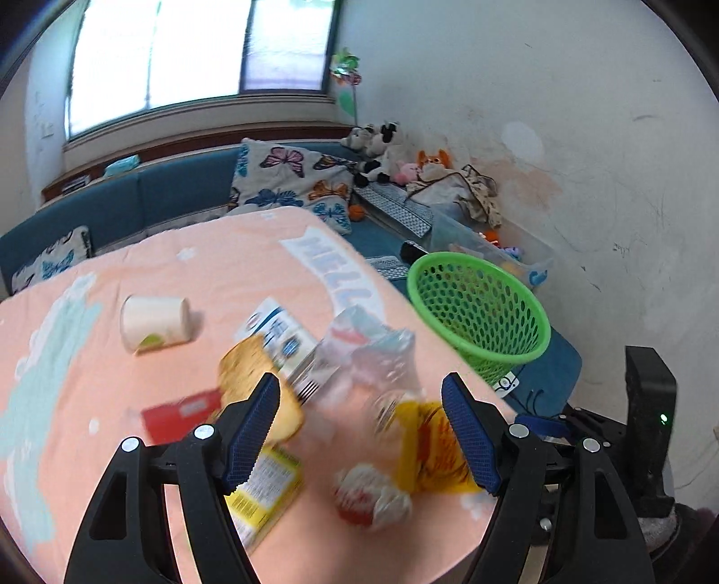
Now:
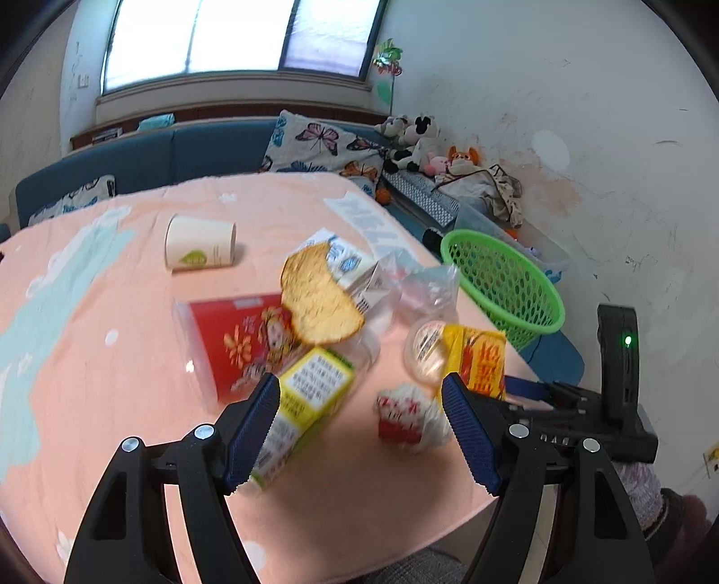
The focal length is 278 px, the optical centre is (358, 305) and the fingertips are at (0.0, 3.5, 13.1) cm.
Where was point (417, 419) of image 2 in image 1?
[369, 506]
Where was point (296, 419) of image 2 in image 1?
[250, 519]
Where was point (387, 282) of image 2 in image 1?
[334, 358]
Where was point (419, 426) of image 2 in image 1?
[372, 512]
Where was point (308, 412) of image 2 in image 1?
[259, 513]
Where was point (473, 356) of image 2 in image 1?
[432, 431]
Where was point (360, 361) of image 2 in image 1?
[309, 453]
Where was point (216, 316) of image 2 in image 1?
[166, 423]
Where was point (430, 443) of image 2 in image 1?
[387, 523]
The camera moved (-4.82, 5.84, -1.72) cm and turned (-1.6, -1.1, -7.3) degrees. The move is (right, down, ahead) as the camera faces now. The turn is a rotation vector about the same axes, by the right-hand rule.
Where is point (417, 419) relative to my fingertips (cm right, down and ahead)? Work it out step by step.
Match in image 1: (369, 506)
Lens distortion: too large to triangulate
Depth by eye ≈ 17.6 cm
Right of the camera ≈ 4.1 cm
Down from the camera ≈ 7.8 cm
Offset = (right, down, depth) - fingertips = (4.1, 7.8, 17.6) - (0.0, 3.5, 13.1) = (4.1, 4.3, 4.5) cm
Would the fingertips close on that exact spot? no
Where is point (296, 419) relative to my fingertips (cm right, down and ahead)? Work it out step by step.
Match in image 1: (250, 519)
Lens distortion: too large to triangulate
Depth by eye ≈ 15.3 cm
Right of the camera ≈ -3.7 cm
Down from the camera ≈ 6.8 cm
Offset = (right, down, depth) - fingertips = (-3.7, 6.8, 15.3) - (0.0, 3.5, 13.1) = (-3.7, 3.3, 2.2) cm
Would the fingertips close on that exact spot? no
